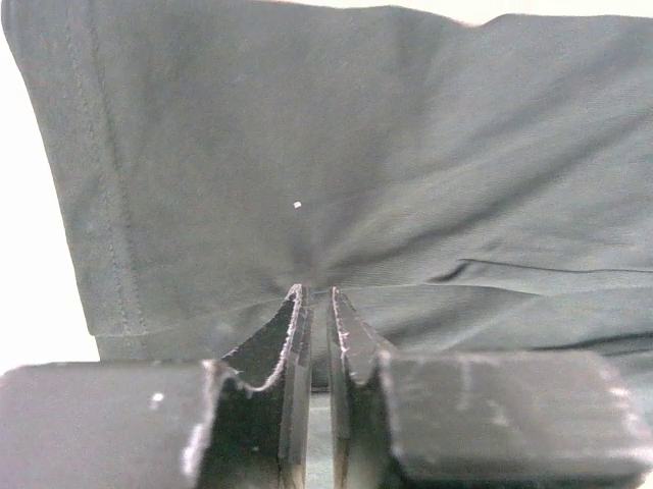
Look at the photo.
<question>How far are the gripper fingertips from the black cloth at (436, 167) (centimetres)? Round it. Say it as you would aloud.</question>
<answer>Seven centimetres</answer>
